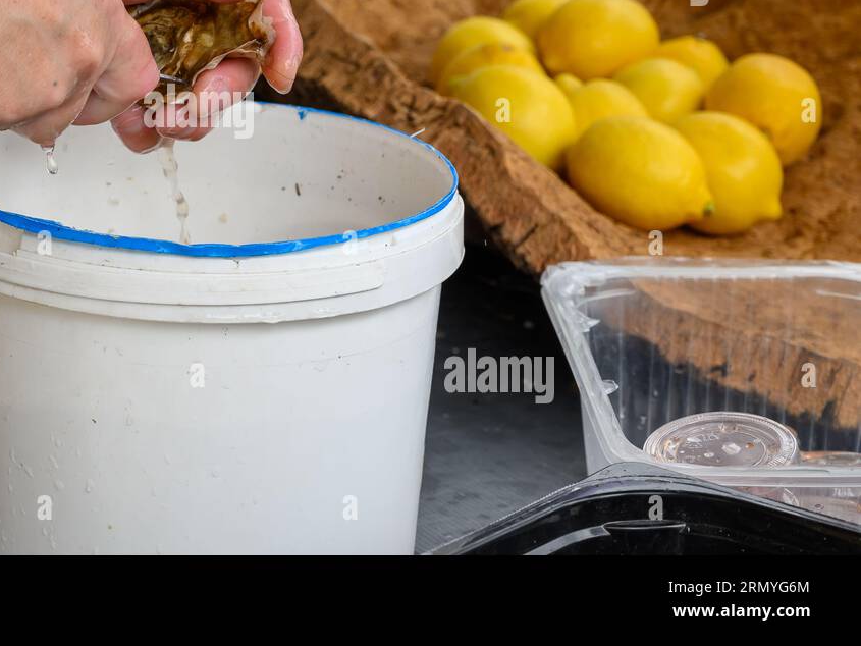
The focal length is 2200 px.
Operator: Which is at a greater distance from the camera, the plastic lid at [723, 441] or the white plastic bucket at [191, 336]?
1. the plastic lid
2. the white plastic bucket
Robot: 1
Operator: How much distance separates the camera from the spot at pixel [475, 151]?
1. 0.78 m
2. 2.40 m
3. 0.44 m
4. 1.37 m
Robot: 4
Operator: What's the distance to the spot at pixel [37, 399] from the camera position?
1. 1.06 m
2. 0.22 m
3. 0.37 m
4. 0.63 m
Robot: 1
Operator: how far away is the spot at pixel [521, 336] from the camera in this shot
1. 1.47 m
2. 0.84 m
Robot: 1
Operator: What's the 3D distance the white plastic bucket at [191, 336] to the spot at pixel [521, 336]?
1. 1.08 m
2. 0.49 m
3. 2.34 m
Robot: 2
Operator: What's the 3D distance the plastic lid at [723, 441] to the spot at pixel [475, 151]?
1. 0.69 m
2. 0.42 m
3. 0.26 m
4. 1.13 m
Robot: 3
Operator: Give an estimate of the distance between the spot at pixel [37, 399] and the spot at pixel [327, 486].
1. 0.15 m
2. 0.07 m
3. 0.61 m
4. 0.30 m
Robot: 1
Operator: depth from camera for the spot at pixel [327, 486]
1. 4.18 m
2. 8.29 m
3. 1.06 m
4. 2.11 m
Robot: 3
